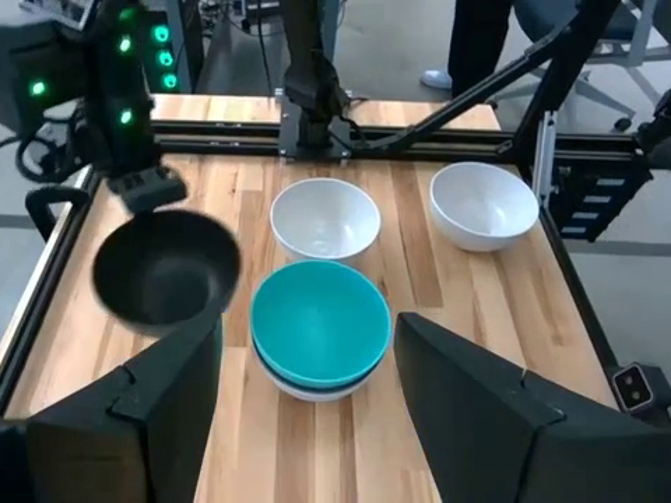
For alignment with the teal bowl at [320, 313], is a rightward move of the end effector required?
Yes.
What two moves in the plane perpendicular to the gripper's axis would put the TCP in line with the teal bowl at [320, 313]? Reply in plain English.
Aligning the claw with the teal bowl at [320, 313] in the gripper frame takes 42 millimetres to the right and 192 millimetres down.
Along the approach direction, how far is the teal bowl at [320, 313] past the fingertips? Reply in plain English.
Along where the gripper points, the separation between its tips and the teal bowl at [320, 313] is 384 millimetres.
